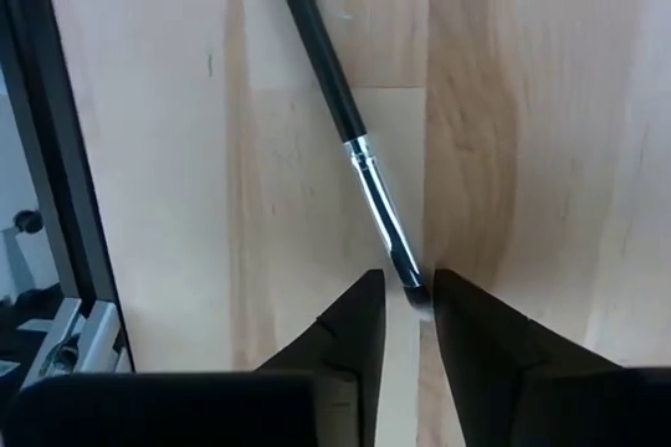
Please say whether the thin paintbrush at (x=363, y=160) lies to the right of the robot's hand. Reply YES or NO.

NO

